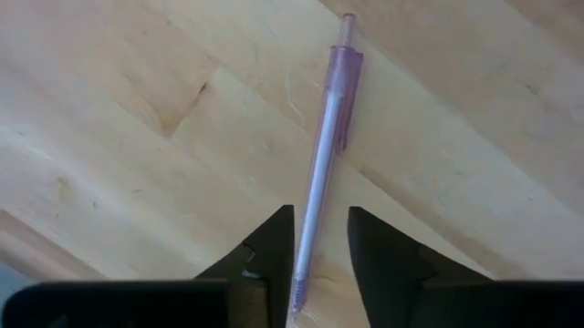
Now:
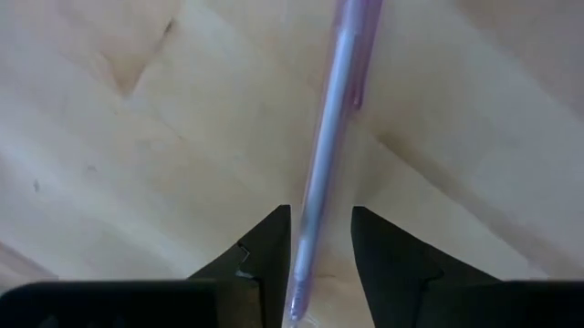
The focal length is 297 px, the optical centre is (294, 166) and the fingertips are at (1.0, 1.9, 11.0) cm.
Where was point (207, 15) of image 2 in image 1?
[232, 80]
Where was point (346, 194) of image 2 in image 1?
[336, 214]
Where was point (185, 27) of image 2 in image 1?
[215, 89]
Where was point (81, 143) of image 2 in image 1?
[131, 172]
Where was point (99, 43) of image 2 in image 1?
[149, 99]
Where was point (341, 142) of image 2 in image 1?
[332, 174]
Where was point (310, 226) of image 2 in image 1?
[309, 232]
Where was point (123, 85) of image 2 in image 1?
[166, 130]
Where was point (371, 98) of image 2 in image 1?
[354, 143]
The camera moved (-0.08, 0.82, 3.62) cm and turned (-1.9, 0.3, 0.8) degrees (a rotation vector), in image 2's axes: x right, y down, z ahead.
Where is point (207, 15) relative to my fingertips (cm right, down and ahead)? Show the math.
In image 1: (232, 80)
Lens distortion: small
With the camera's turn undone = (232, 80) rotated by (1.9, -0.3, -0.8) degrees = (228, 70)
Disparity in y = 70 - 15 = 55 px
Pixels from centre = 70 - 166 = -96 px
Depth = (focal length × move down - pixels from centre × move ahead) / disparity = (297 × 0.82 - (-96) × 3.62) / 55 = (243.54 - (-347.52)) / 55 = 591.06 / 55 = 10.7 cm
Right of the camera = (x - centre x) × depth / focal length = (207 - 294) × 10.7 / 297 = -3.1 cm
Down from the camera = (y - centre y) × depth / focal length = (15 - 166) × 10.7 / 297 = -5.4 cm
From the fingertips = (right, down, depth) - fingertips = (-3.1, -5.4, 10.7) - (1.0, 1.9, 11.0) = (-4.1, -7.3, -0.3) cm
Would closing now pinch that exact spot? no
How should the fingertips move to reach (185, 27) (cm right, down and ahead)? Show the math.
In image 1: (215, 89)
Lens distortion: small
With the camera's turn undone = (215, 89) rotated by (1.9, -0.3, -0.8) degrees = (211, 79)
Disparity in y = 79 - 27 = 52 px
Pixels from centre = 79 - 166 = -87 px
Depth = (focal length × move down - pixels from centre × move ahead) / disparity = (297 × 0.82 - (-87) × 3.62) / 52 = (243.54 - (-314.94)) / 52 = 558.48 / 52 = 10.7 cm
Right of the camera = (x - centre x) × depth / focal length = (185 - 294) × 10.7 / 297 = -3.9 cm
Down from the camera = (y - centre y) × depth / focal length = (27 - 166) × 10.7 / 297 = -5.0 cm
From the fingertips = (right, down, depth) - fingertips = (-3.9, -5.0, 10.7) - (1.0, 1.9, 11.0) = (-4.9, -6.9, -0.3) cm
Would closing now pinch that exact spot? no
